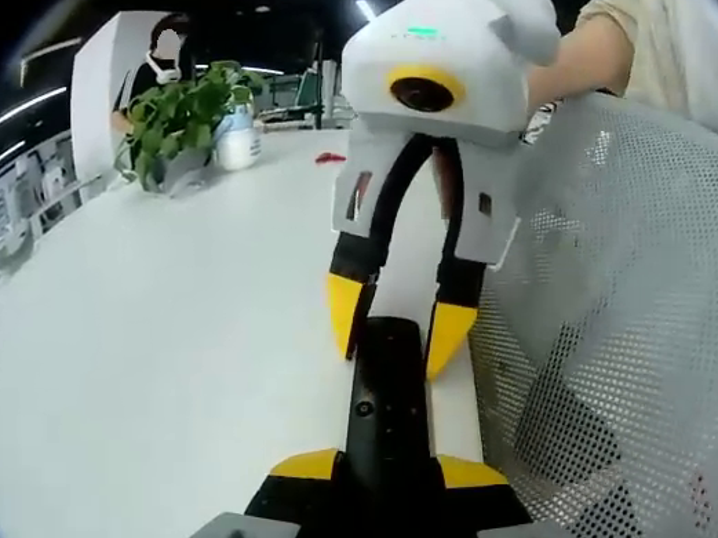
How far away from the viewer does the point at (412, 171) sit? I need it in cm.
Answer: 14.9
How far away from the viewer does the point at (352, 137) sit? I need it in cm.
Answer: 14.3
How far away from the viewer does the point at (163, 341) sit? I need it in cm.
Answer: 17.9
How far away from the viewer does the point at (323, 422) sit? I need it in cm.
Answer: 13.4
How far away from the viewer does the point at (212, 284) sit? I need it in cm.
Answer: 23.8
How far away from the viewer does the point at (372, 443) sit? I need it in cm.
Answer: 10.7
